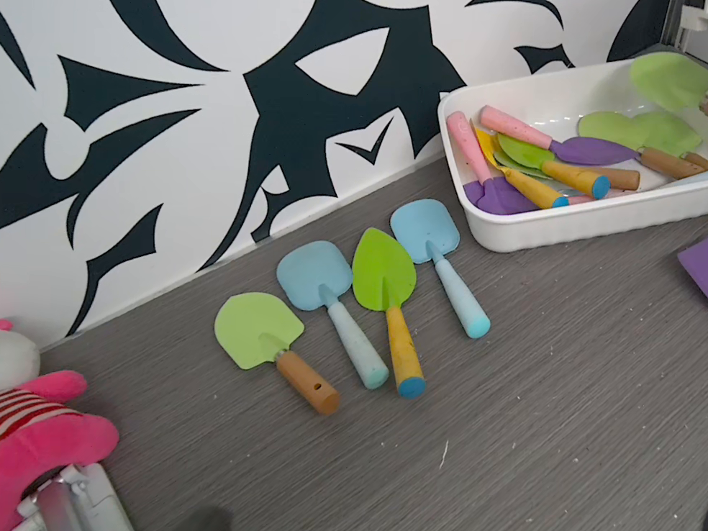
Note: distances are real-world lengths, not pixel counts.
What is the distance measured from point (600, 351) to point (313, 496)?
29.1 centimetres

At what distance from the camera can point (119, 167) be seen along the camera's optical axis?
1.788 ft

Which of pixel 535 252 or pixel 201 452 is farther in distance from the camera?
pixel 535 252

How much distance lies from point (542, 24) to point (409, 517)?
62.6cm

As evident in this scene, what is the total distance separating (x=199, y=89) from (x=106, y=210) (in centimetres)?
15.4

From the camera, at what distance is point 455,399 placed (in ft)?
1.45

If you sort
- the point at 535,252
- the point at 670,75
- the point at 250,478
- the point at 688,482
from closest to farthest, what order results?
the point at 688,482 → the point at 250,478 → the point at 535,252 → the point at 670,75

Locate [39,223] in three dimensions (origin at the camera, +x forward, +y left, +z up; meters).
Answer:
(0.546, 0.296, 0.039)

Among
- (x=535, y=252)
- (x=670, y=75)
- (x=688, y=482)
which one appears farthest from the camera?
(x=670, y=75)

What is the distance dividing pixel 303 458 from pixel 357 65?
409 mm

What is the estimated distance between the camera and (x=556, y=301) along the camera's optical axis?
0.48 m

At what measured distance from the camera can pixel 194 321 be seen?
0.58m

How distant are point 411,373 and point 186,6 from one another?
37.6 centimetres

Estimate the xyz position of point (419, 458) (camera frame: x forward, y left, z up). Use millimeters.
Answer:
(419, -60, -158)

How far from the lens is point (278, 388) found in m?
0.50

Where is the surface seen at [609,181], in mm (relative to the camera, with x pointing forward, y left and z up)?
(522, -303, 93)

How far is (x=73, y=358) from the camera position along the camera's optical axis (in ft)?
1.90

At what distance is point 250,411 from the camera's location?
0.49 meters

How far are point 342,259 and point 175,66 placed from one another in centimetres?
23.9

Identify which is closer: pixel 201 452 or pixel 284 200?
pixel 201 452

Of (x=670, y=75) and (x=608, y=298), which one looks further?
(x=670, y=75)

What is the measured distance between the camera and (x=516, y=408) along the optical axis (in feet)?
1.39

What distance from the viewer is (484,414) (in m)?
0.43
